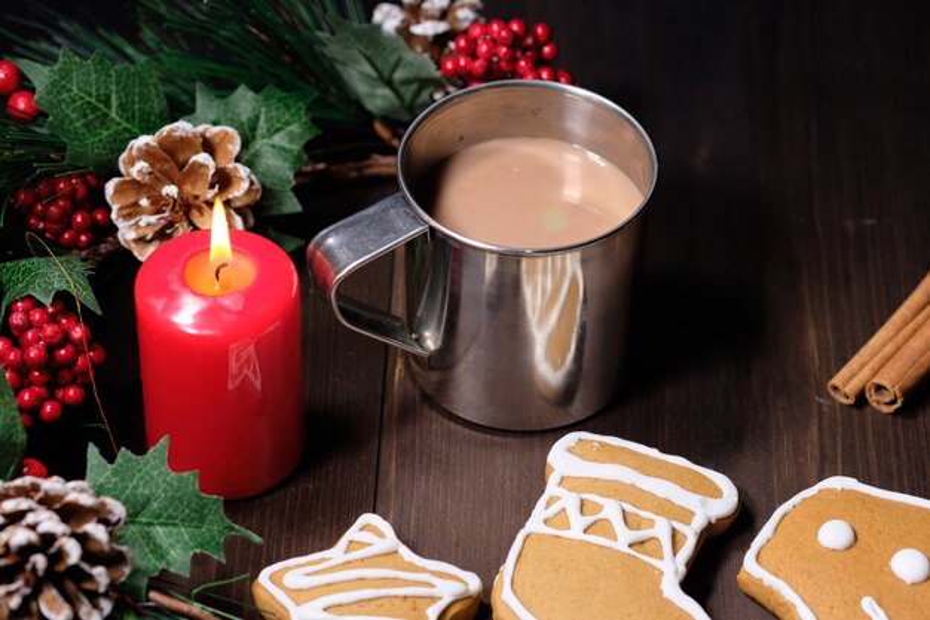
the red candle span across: 47 millimeters.
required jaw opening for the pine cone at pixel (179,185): 45 millimeters.
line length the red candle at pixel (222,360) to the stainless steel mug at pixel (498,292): 86 millimeters.
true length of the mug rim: 83 millimeters.
